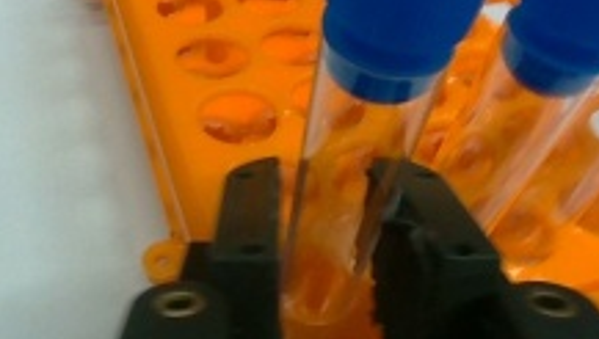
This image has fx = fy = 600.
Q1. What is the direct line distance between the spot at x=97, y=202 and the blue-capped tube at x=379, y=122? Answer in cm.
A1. 13.2

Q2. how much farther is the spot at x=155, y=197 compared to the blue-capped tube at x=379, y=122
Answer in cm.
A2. 11.5

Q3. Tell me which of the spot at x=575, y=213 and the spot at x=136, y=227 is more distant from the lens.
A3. spot at x=136, y=227

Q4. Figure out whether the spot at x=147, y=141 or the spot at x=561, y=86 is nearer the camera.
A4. spot at x=561, y=86

